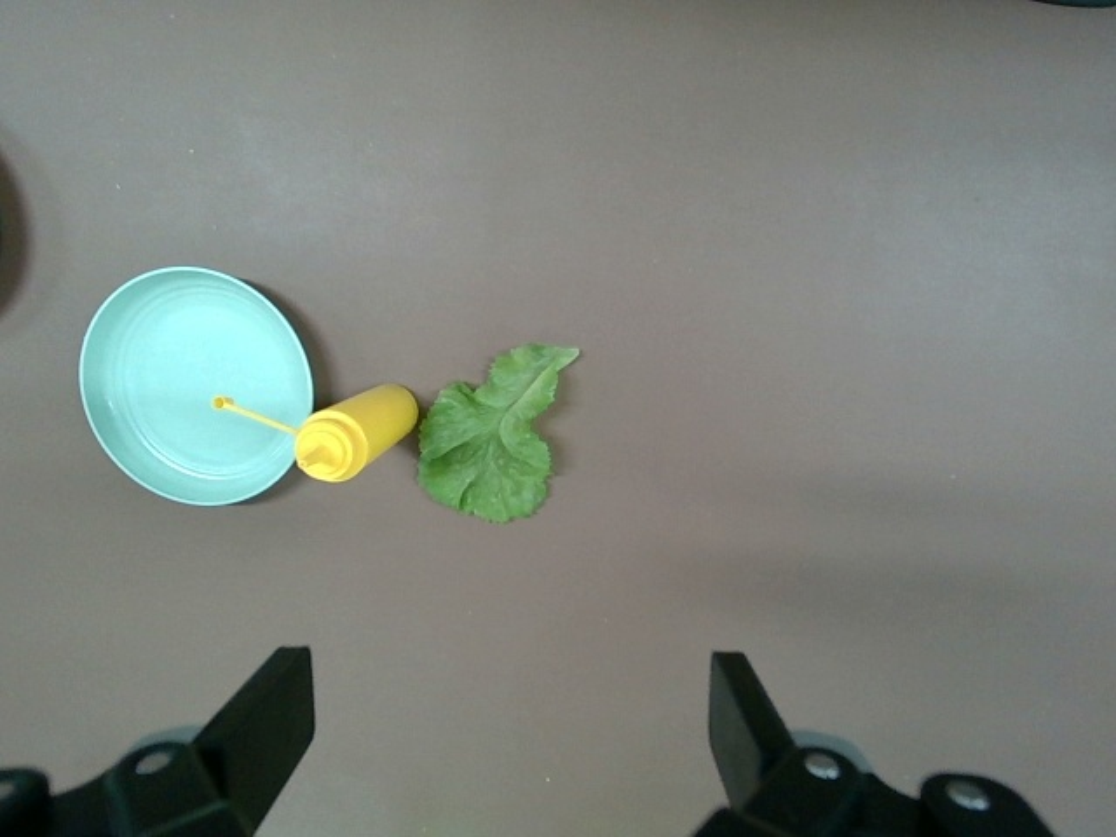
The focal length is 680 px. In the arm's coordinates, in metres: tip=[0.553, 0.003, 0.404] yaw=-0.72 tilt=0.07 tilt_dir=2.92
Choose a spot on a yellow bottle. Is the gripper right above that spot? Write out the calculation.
Yellow bottle: at (346, 435)
Spot straight below the gripper: (576, 420)
Offset right in the picture ≈ -0.139 m
Offset up in the picture ≈ 0.013 m (measured in the arm's xy plane; from this camera angle, the point appears below the landing spot)
Picture right, in the arm's axes = (cos(yaw), sin(yaw)) = (cos(-0.72), sin(-0.72)) = (0.752, -0.659)
Picture up, in the arm's axes = (-sin(yaw), cos(yaw)) = (0.659, 0.752)
Move = offset right × picture right + offset up × picture up = -0.139 × (0.752, -0.659) + 0.013 × (0.659, 0.752) = (-0.096, 0.101) m
New position = tip + move = (0.553, 0.003) + (-0.096, 0.101) = (0.457, 0.104) m
Distance to move = √((-0.096)² + 0.101²) = 0.139 m
Lined up (within 0.02 m)? 0.139 ≥ 0.02, so no
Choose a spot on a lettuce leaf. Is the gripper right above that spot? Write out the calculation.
Lettuce leaf: at (482, 457)
Spot straight below the gripper: (576, 420)
Offset right in the picture ≈ -0.078 m
Offset up in the picture ≈ -0.031 m
Picture right, in the arm's axes = (cos(yaw), sin(yaw)) = (cos(-0.72), sin(-0.72)) = (0.752, -0.659)
Picture up, in the arm's axes = (-sin(yaw), cos(yaw)) = (0.659, 0.752)
Move = offset right × picture right + offset up × picture up = -0.078 × (0.752, -0.659) + (-0.031) × (0.659, 0.752) = (-0.079, 0.028) m
New position = tip + move = (0.553, 0.003) + (-0.079, 0.028) = (0.474, 0.031) m
Distance to move = √((-0.079)² + 0.028²) = 0.084 m
Lined up (within 0.02 m)? 0.084 ≥ 0.02, so no
